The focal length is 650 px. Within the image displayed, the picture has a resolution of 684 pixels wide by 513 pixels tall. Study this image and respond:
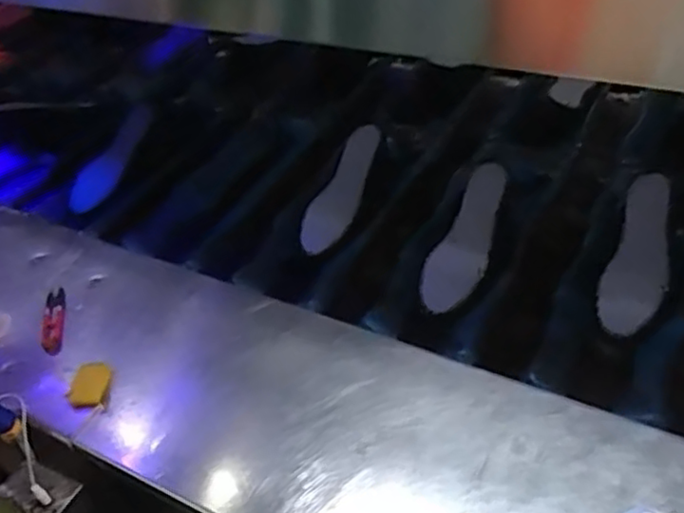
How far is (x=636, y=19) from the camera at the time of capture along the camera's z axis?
2.625ft

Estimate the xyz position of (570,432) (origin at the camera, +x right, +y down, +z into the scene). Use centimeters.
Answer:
(20.5, 15.8, 58.6)

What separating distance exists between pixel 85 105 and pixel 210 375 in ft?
2.430

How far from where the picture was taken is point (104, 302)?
77.8 cm

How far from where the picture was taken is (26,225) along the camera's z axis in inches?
36.41

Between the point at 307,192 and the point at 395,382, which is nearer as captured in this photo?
the point at 395,382

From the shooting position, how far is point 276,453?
2.021 feet

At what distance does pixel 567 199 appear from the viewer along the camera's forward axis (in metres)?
0.959

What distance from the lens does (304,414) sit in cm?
63.7

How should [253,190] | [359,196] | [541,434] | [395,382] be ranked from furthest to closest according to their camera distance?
[253,190], [359,196], [395,382], [541,434]

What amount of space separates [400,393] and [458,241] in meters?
0.230

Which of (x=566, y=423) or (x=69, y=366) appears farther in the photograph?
(x=69, y=366)

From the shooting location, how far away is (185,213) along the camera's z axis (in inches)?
38.40

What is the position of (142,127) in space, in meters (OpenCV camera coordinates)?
(-0.326, -0.211, 1.069)

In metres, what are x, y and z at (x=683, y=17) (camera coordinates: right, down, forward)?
(0.410, -0.287, 0.784)

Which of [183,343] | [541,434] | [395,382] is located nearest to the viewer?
[541,434]

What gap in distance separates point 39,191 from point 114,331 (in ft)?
1.587

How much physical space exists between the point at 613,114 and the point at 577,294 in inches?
22.20

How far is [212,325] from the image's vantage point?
2.417 feet

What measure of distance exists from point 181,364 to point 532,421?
0.363 metres

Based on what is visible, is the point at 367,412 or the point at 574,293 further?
the point at 574,293

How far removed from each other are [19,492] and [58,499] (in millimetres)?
53

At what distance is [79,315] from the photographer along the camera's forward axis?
0.774 meters
